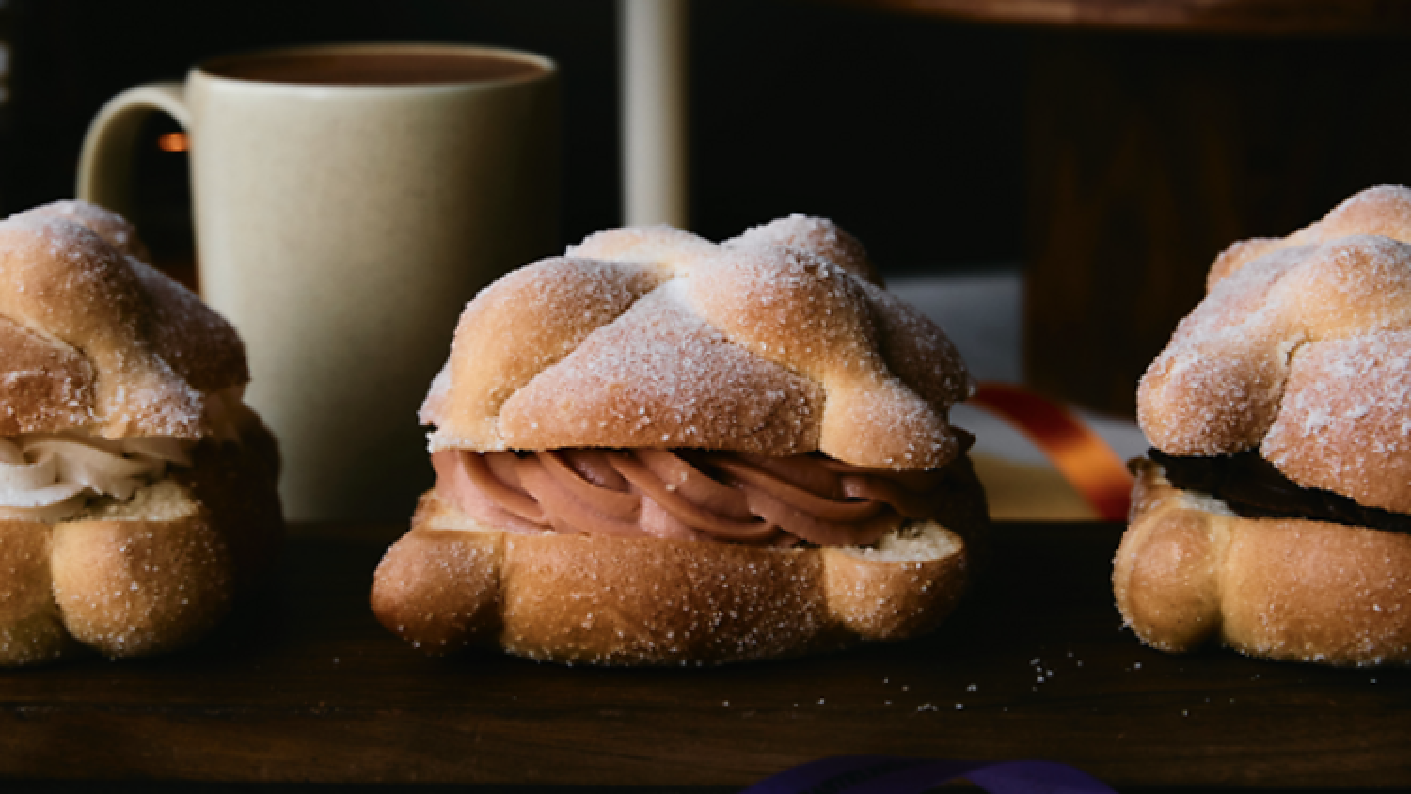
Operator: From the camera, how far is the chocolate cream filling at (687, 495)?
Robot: 41.4 centimetres.
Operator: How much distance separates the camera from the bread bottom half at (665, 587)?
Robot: 41.2 centimetres.
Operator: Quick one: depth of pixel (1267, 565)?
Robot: 41.1 centimetres.
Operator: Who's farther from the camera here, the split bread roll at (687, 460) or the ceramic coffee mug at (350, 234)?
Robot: The ceramic coffee mug.
